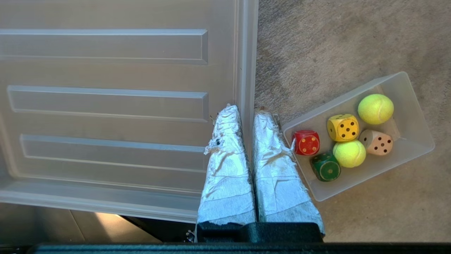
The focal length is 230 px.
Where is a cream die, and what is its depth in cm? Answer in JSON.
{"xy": [376, 142], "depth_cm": 47.1}
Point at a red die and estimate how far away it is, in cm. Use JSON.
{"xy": [306, 143], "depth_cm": 47.7}
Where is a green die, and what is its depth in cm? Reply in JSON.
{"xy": [325, 167], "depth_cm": 48.6}
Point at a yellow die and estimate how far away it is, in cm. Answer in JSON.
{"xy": [343, 127], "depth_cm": 46.9}
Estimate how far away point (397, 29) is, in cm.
48.4
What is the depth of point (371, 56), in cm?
49.4
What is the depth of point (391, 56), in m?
0.493
